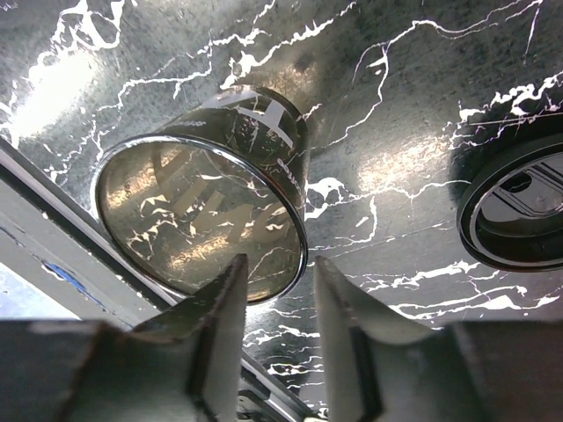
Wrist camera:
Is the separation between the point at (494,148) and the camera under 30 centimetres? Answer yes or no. yes
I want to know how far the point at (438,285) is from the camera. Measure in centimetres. 25 centimetres
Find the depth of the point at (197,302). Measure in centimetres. 9 centimetres
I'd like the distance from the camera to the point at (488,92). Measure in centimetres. 17 centimetres
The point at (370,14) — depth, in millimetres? 156 millimetres
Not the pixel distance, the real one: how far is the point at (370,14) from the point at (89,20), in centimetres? 15 centimetres
